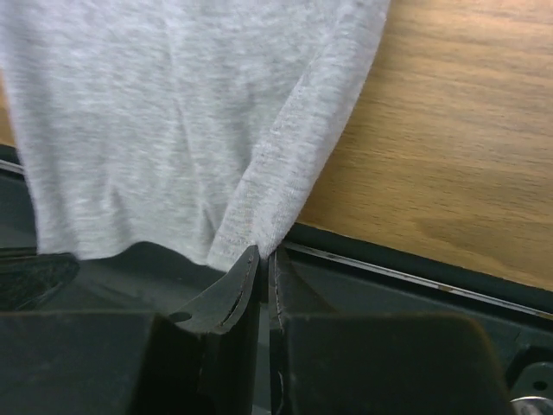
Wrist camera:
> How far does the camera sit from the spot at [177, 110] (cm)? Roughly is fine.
16 cm
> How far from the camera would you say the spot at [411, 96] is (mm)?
139 mm
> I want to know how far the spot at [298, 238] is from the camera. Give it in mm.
182 mm
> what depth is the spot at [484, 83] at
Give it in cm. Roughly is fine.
13 cm
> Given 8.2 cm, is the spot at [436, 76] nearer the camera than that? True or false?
False
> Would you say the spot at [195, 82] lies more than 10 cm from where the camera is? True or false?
True
